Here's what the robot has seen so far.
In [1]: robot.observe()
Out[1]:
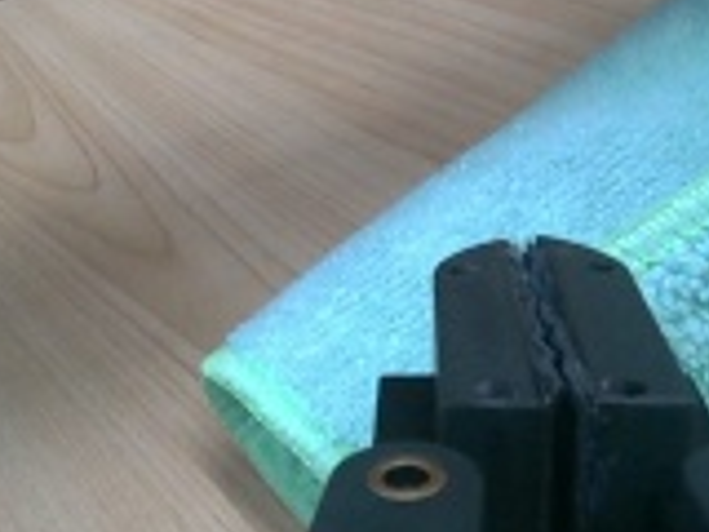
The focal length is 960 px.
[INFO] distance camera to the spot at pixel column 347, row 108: 0.241 meters.
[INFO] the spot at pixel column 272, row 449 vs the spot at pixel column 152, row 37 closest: The spot at pixel column 272, row 449.
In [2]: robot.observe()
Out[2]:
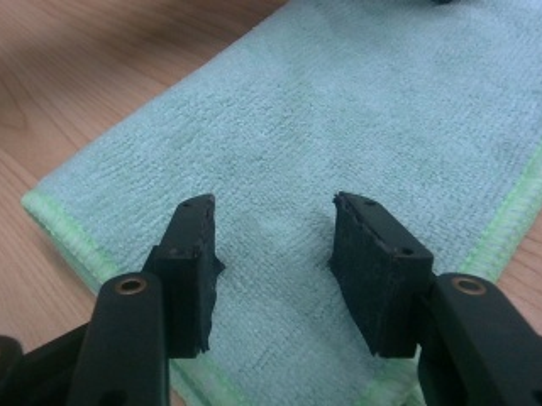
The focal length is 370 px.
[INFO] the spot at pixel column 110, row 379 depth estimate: 0.047 meters.
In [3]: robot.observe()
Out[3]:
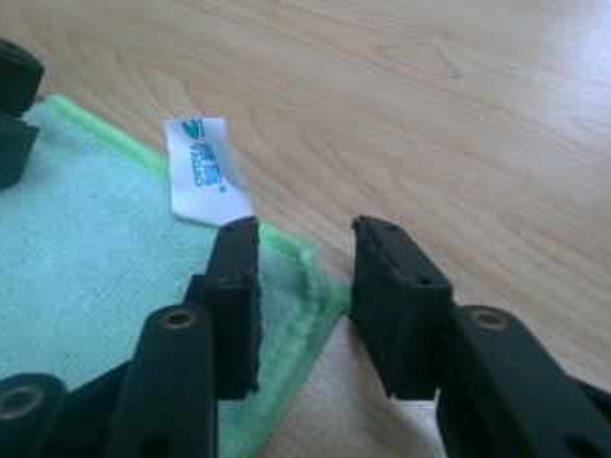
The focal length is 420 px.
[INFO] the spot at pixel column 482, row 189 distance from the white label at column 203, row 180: 0.082 meters.
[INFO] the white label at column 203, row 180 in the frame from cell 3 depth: 0.109 meters.
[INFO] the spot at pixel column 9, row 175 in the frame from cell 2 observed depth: 0.138 meters.
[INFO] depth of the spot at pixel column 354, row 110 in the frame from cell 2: 0.135 meters.
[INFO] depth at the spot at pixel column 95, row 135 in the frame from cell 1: 0.266 meters.
